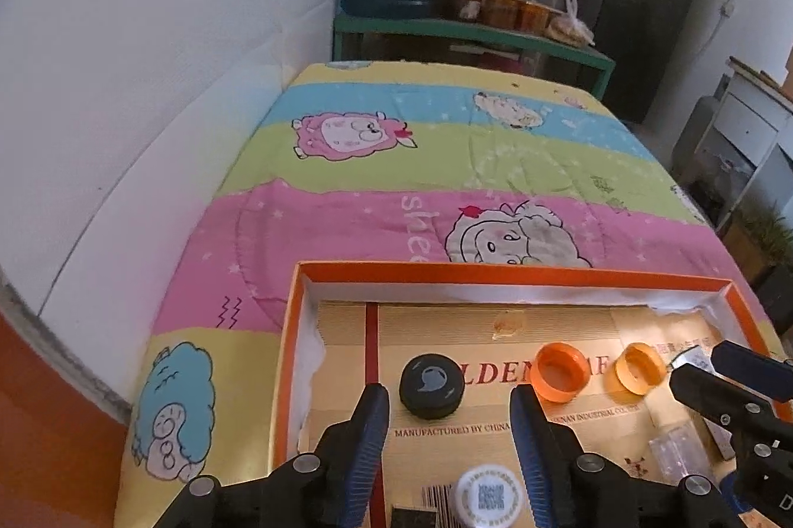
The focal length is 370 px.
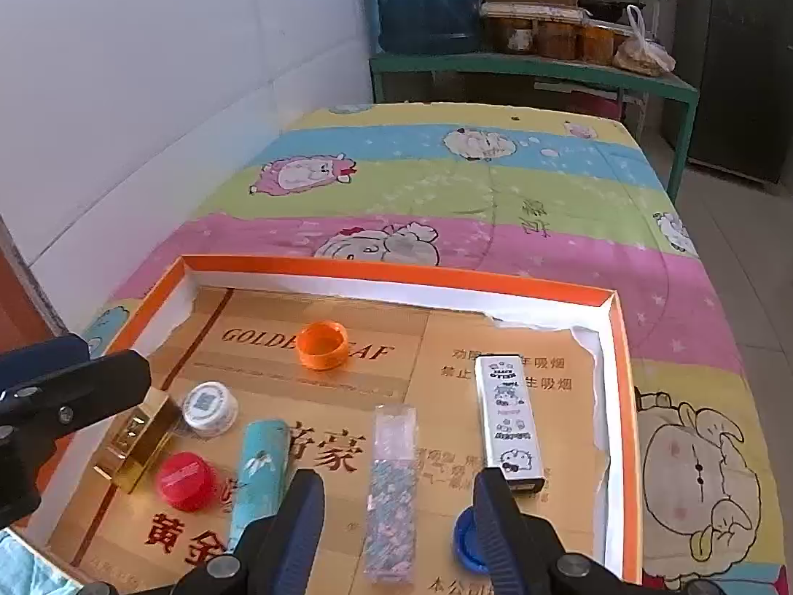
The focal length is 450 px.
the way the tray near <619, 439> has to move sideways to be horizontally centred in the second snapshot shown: left.
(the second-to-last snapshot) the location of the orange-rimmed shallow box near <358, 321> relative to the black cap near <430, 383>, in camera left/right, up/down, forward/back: 4 centimeters to the left, 3 centimeters up and 3 centimeters forward
